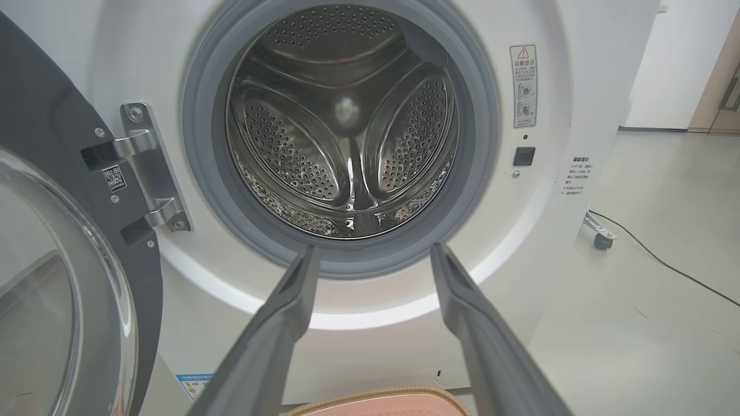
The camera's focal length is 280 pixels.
[request] Tell me the distance from the viewpoint to the spot at (592, 95).
[reply] 10.4 inches
[request] Can you tell if the spot at (315, 237) is more than 20 inches away from the camera?
[reply] No
[request] Is the spot at (603, 55) more in the foreground than the spot at (145, 188)?
[reply] Yes
[request] Is the spot at (507, 204) less than 6 inches away from where the picture was taken?
[reply] No
